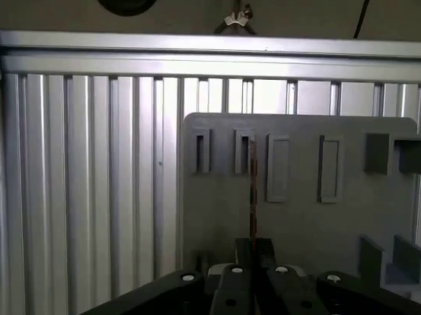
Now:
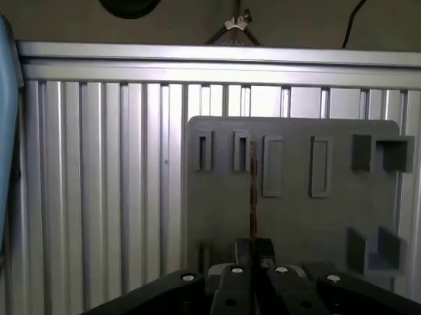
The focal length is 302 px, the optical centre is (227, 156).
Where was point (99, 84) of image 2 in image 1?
[86, 77]
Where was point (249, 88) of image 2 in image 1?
[251, 82]
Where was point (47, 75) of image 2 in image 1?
[28, 68]
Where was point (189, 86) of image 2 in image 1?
[186, 79]
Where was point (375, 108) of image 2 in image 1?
[390, 104]
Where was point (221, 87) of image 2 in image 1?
[220, 80]
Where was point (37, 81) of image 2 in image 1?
[17, 74]
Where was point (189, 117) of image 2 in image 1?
[186, 114]
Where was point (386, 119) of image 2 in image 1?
[402, 116]
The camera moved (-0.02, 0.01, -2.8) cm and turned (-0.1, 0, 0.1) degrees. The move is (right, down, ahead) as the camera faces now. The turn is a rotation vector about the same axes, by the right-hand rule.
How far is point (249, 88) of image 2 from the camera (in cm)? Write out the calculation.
Match in image 1: (251, 82)
Lens distortion: small
With the camera's turn undone = (251, 82) rotated by (0.1, 0, -0.1) degrees = (251, 81)
Disparity in y = 81 − 88 = -7 px, too small to triangulate
Estimated depth ≈ 29.6 cm
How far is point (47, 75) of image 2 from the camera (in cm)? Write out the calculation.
Match in image 1: (28, 68)
Lens distortion: small
With the camera's turn undone = (28, 68) rotated by (0.1, 0, -0.1) degrees = (28, 68)
Disparity in x = 28 − 47 = -19 px
Pixels from centre = 28 − 227 = -199 px
Depth = (focal length × move right − pixels from centre × move ahead) / disparity = (302 × (-0.02) − (-199) × (-2.8)) / (-19) = (-6.04 − 557.2) / (-19) = -563.24 / (-19) = 29.6 cm
